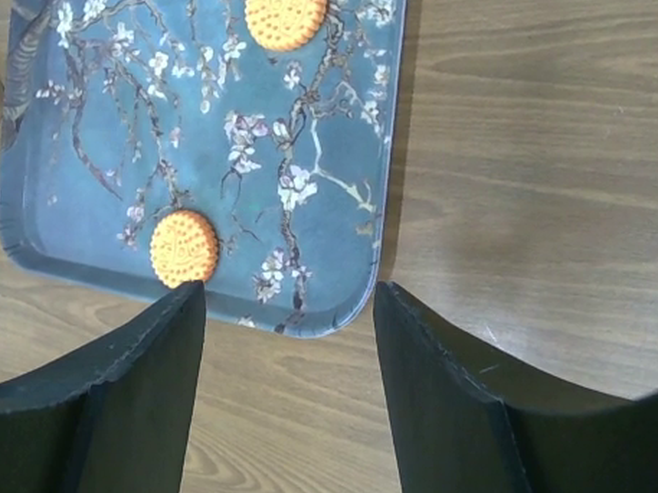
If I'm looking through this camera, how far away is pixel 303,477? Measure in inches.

~12.8in

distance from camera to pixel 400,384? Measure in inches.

~4.5in

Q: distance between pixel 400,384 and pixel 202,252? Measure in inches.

~9.2in

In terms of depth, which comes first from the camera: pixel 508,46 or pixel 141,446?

pixel 141,446

